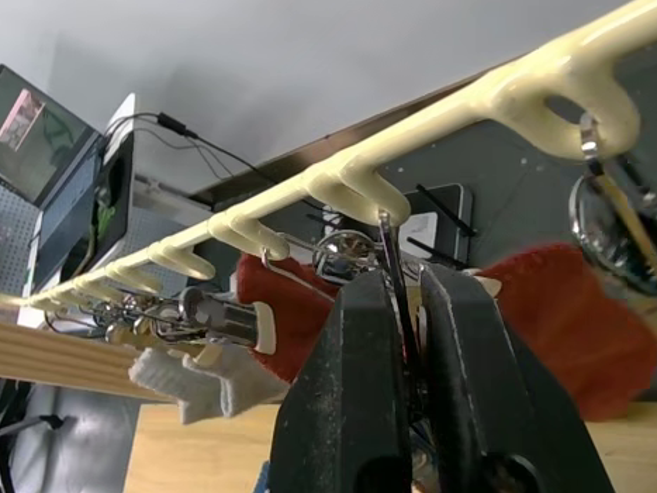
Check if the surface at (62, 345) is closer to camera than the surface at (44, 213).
yep
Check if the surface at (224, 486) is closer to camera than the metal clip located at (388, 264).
nope
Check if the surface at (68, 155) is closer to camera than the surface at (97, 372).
nope
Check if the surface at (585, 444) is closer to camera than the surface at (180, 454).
yep
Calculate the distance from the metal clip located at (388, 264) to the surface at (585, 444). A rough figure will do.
about 44 millimetres
